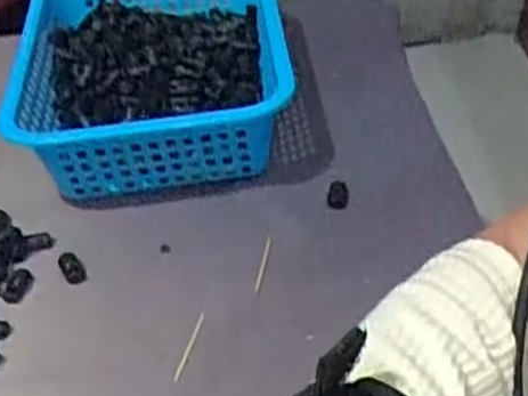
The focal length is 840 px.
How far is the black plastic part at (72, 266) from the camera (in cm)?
60.0
